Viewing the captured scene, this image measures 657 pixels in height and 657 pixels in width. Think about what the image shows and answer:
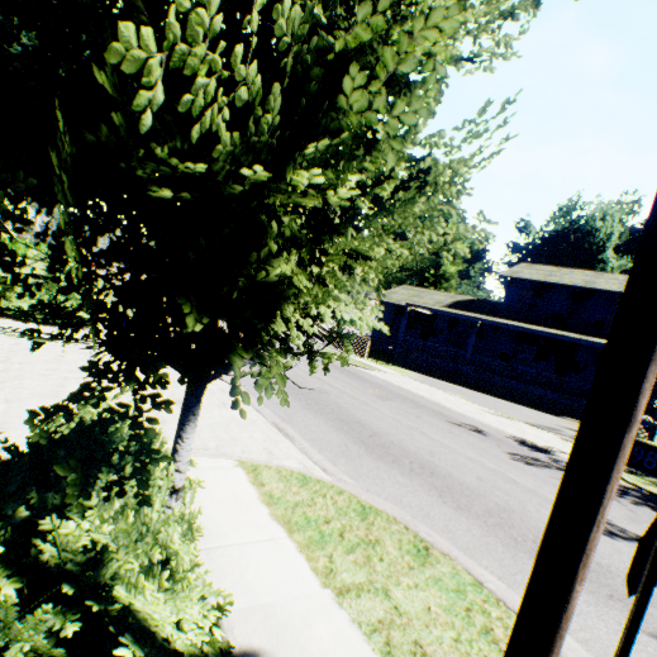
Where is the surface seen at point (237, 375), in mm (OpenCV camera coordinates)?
(-520, 270, 2259)

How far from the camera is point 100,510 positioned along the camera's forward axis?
9.05 feet

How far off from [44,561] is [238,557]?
1878 millimetres

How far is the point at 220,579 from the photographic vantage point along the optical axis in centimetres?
353

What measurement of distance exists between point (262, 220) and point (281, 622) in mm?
3199

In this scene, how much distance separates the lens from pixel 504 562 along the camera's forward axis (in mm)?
5390

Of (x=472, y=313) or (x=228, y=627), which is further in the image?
(x=472, y=313)

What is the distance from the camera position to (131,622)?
2439mm

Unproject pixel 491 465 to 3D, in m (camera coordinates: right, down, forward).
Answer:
(3.88, 3.29, 9.73)

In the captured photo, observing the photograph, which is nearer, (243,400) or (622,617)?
(243,400)

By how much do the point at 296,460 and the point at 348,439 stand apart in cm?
214

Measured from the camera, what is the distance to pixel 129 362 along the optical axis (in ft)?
7.65

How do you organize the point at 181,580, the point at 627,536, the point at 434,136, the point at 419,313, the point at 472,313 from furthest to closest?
the point at 419,313 → the point at 472,313 → the point at 627,536 → the point at 434,136 → the point at 181,580

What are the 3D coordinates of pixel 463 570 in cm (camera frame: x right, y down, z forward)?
(159, 287, 474)

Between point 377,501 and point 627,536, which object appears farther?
point 627,536

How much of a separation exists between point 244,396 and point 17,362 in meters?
8.66

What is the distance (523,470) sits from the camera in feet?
32.8

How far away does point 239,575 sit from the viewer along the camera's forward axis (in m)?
3.64

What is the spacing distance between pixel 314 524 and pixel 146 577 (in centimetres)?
259

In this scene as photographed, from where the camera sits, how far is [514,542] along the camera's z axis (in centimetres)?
605

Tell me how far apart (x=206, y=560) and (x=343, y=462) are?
3.95 m

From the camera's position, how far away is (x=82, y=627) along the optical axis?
7.42ft

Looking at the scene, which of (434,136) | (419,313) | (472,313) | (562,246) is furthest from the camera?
(562,246)
